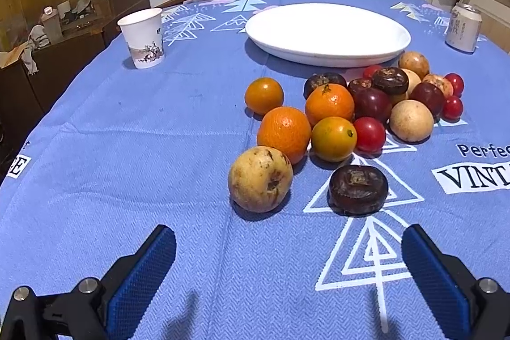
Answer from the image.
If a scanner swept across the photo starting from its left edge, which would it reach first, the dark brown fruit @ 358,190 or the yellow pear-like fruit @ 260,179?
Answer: the yellow pear-like fruit
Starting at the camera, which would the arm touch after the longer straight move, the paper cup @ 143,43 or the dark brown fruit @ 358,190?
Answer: the paper cup
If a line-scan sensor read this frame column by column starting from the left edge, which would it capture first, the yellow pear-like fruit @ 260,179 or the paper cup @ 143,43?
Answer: the paper cup
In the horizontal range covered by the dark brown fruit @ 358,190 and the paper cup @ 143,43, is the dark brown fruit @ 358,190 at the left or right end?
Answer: right
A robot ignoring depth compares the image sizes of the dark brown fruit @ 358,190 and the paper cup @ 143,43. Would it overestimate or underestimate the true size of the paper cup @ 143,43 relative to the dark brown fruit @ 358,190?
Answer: underestimate
